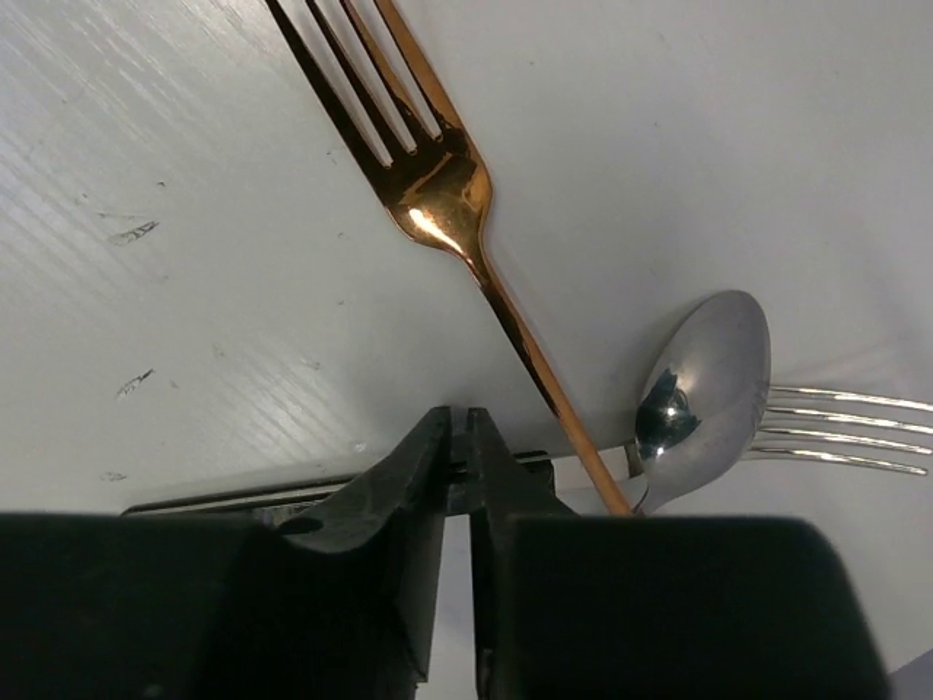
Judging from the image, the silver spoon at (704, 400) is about 0.062 m long.
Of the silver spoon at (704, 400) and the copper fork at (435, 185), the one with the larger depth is the silver spoon.
